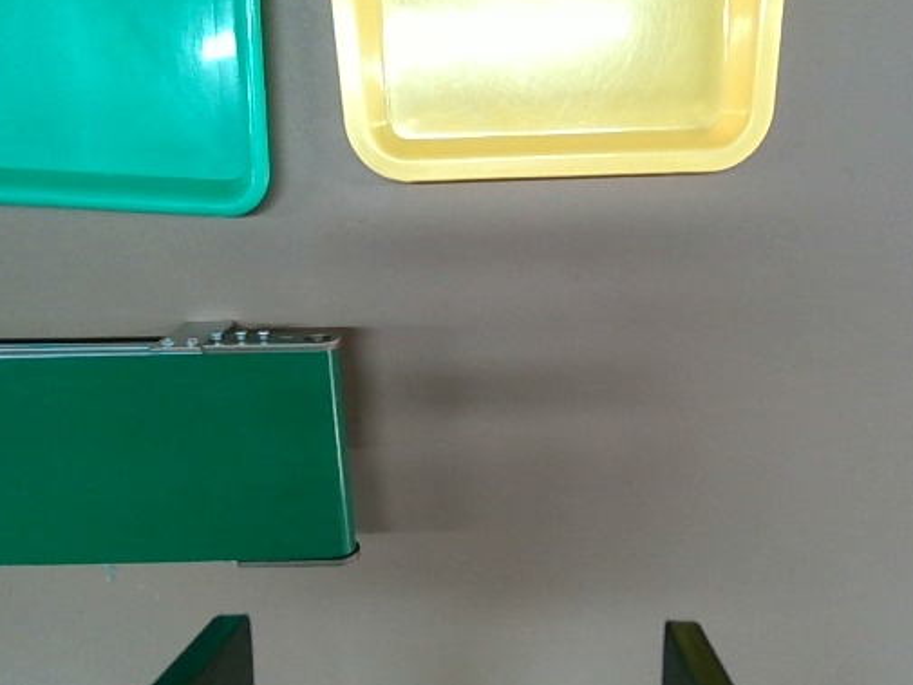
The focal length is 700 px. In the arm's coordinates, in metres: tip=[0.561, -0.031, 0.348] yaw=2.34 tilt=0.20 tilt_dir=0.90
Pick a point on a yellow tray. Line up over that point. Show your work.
Yellow tray: pixel (496, 62)
Spot straight below the gripper: (476, 313)
Offset right in the image ≈ 0.017 m
Offset up in the image ≈ 0.163 m
Image right, in the arm's axes = (cos(yaw), sin(yaw)) = (cos(2.34), sin(2.34)) = (-0.696, 0.718)
Image up, in the arm's axes = (-sin(yaw), cos(yaw)) = (-0.718, -0.696)
Move = offset right · image right + offset up · image up = 0.017 · (-0.696, 0.718) + 0.163 · (-0.718, -0.696) = (-0.129, -0.101) m
Goal = tip + move = (0.561, -0.031) + (-0.129, -0.101) = (0.432, -0.132) m
Distance to move = √((-0.129)² + (-0.101)²) = 0.164 m
Lined up already (within 0.02 m)? 0.164 ≥ 0.02, so no
